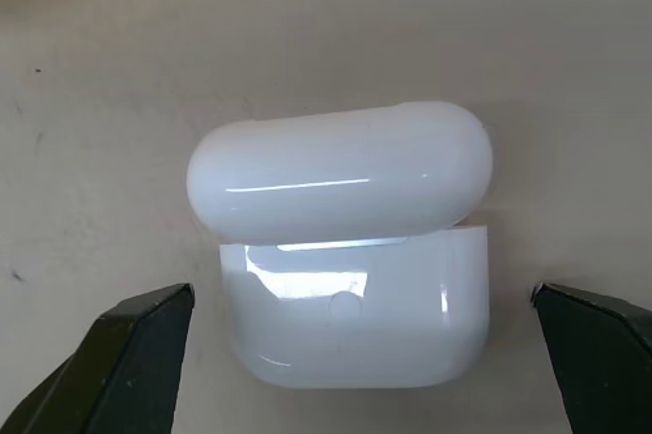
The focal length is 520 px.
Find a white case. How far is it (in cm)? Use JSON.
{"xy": [348, 262], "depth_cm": 9.1}
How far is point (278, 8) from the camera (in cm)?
10.6
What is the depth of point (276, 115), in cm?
10.9
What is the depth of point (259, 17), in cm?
10.7
